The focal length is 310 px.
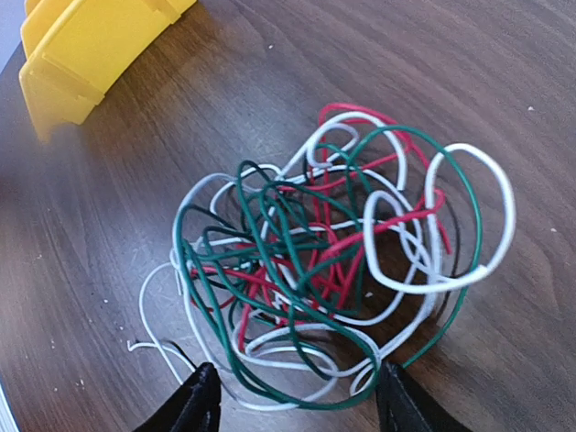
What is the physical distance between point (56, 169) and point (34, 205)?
0.157 feet

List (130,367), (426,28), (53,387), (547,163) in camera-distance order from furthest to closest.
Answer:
(53,387) > (130,367) > (426,28) > (547,163)

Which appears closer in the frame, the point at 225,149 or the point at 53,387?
the point at 225,149

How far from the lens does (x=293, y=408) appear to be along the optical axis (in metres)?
0.13

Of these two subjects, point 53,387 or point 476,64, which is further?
point 53,387

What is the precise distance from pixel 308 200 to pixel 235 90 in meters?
0.08

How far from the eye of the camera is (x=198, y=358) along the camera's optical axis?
0.484 feet

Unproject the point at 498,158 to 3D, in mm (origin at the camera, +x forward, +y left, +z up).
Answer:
(118, -97, 26)

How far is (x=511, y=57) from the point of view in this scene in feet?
0.40

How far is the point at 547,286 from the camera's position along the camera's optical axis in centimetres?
10.1

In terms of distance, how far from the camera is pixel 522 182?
11.3 centimetres

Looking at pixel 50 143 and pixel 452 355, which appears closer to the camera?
pixel 452 355

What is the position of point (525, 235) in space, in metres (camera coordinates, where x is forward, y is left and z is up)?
(0.109, -0.104, -0.009)

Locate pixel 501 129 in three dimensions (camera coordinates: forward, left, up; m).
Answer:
(0.120, -0.101, 0.041)

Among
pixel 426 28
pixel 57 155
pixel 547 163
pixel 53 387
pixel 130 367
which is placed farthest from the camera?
pixel 57 155

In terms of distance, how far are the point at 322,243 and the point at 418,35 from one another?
0.412 feet

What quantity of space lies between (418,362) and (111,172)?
0.715ft

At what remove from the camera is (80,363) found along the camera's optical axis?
0.579 feet

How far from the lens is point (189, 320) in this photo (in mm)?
153

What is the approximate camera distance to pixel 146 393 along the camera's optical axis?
0.15m

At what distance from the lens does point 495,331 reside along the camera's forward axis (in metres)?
0.11

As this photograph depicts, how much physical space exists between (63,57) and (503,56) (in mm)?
281

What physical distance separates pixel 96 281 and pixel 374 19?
0.795ft
